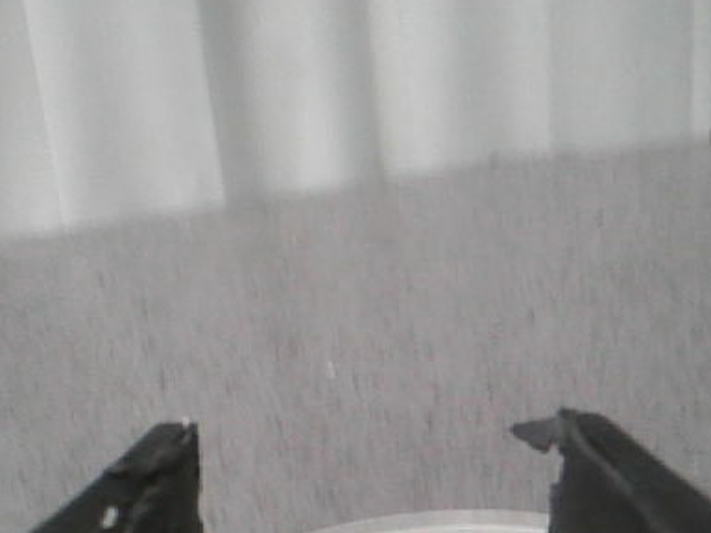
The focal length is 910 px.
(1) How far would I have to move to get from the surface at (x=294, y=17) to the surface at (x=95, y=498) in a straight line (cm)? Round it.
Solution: 45 cm
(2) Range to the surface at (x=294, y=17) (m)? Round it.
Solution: 0.51 m
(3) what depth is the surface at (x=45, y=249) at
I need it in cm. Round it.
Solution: 52 cm
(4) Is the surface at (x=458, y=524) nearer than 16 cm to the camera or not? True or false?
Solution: False
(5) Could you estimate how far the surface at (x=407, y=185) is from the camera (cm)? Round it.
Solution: 54 cm
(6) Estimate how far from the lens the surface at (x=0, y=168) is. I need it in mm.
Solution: 534 mm
